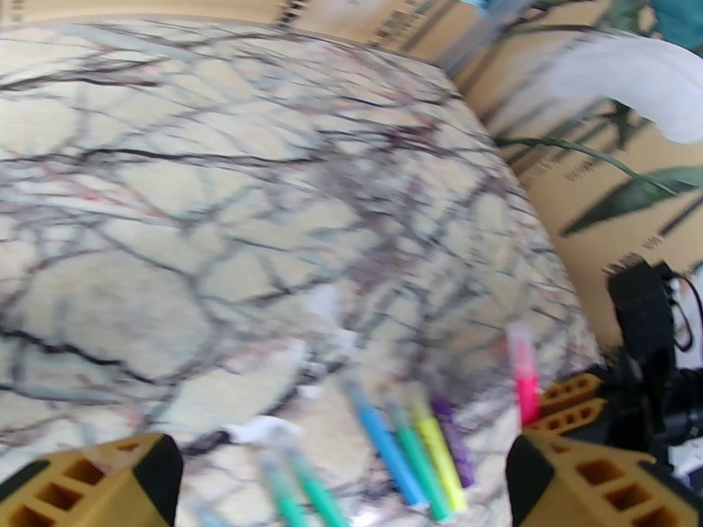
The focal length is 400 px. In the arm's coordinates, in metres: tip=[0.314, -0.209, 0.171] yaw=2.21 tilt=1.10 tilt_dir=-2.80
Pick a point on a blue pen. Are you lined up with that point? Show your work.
Blue pen: pixel (371, 417)
Spot straight below the gripper: (193, 460)
Offset right in the image ≈ 0.127 m
Offset up in the image ≈ 0.040 m
Image right, in the arm's axes = (cos(yaw), sin(yaw)) = (cos(2.21), sin(2.21)) = (-0.597, 0.803)
Image up, in the arm's axes = (-sin(yaw), cos(yaw)) = (-0.803, -0.597)
Move = offset right × image right + offset up × image up = 0.127 × (-0.597, 0.803) + 0.040 × (-0.803, -0.597) = (-0.108, 0.078) m
Goal = tip + move = (0.314, -0.209) + (-0.108, 0.078) = (0.206, -0.131) m
Distance to move = √((-0.108)² + 0.078²) = 0.133 m
Lined up (within 0.02 m)? 0.133 ≥ 0.02, so no
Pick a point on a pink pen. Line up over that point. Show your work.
Pink pen: pixel (529, 403)
Spot straight below the gripper: (193, 460)
Offset right in the image ≈ 0.183 m
Offset up in the image ≈ 0.031 m
Image right, in the arm's axes = (cos(yaw), sin(yaw)) = (cos(2.21), sin(2.21)) = (-0.597, 0.803)
Image up, in the arm's axes = (-sin(yaw), cos(yaw)) = (-0.803, -0.597)
Move = offset right × image right + offset up × image up = 0.183 × (-0.597, 0.803) + 0.031 × (-0.803, -0.597) = (-0.134, 0.128) m
Goal = tip + move = (0.314, -0.209) + (-0.134, 0.128) = (0.180, -0.081) m
Distance to move = √((-0.134)² + 0.128²) = 0.185 m
Lined up before the move (within 0.02 m)? 0.185 ≥ 0.02, so no
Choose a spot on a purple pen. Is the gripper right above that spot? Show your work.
Purple pen: pixel (442, 407)
Spot straight below the gripper: (193, 460)
Offset right in the image ≈ 0.207 m
Offset up in the image ≈ 0.053 m
Image right, in the arm's axes = (cos(yaw), sin(yaw)) = (cos(2.21), sin(2.21)) = (-0.597, 0.803)
Image up, in the arm's axes = (-sin(yaw), cos(yaw)) = (-0.803, -0.597)
Move = offset right × image right + offset up × image up = 0.207 × (-0.597, 0.803) + 0.053 × (-0.803, -0.597) = (-0.166, 0.135) m
Goal = tip + move = (0.314, -0.209) + (-0.166, 0.135) = (0.148, -0.074) m
Distance to move = √((-0.166)² + 0.135²) = 0.214 m
Lined up (within 0.02 m)? 0.214 ≥ 0.02, so no
